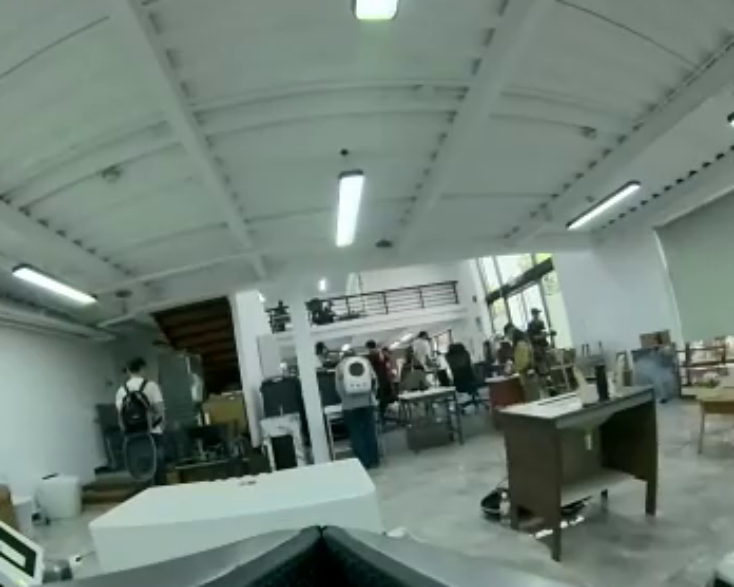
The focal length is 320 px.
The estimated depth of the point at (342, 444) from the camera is 12.7 feet.
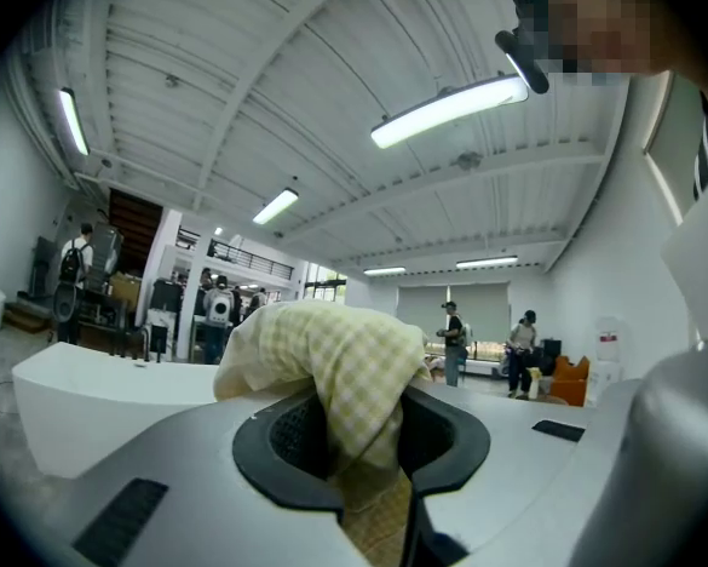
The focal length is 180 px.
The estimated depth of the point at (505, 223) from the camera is 7.9 feet.
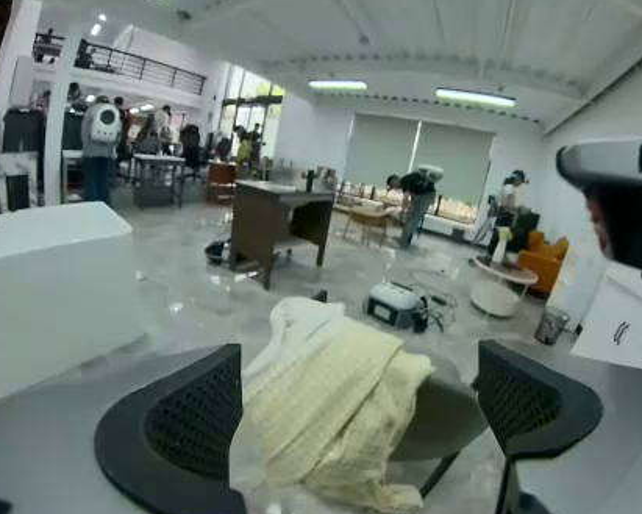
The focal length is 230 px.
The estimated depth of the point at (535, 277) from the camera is 5.2 feet.
